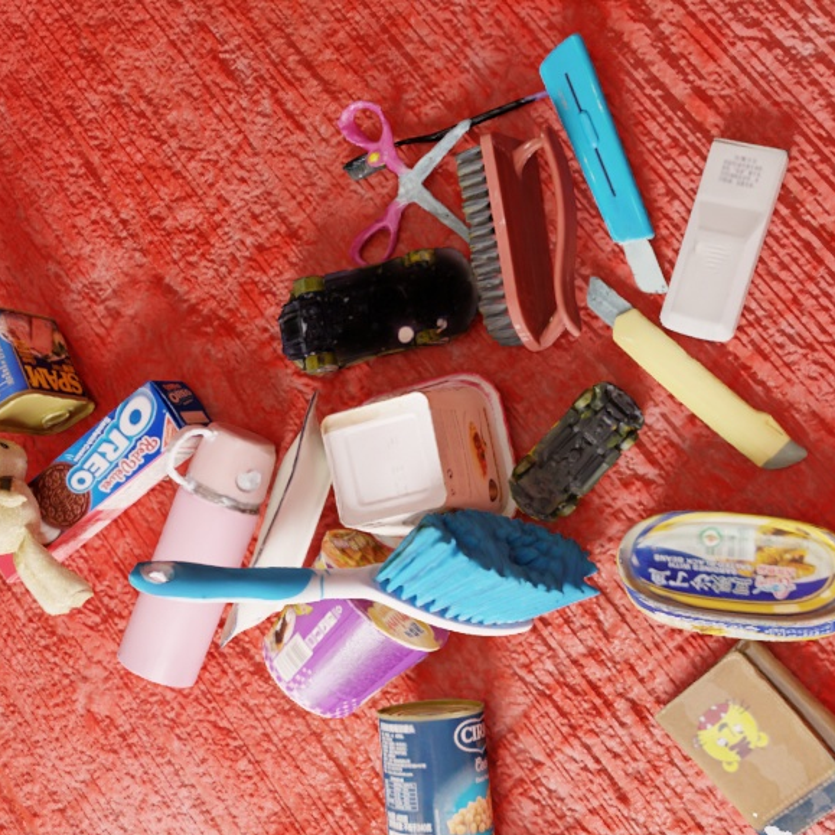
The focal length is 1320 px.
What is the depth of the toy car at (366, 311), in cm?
95.0
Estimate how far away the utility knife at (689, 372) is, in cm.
87.1
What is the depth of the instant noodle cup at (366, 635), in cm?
93.8
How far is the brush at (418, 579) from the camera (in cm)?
83.0
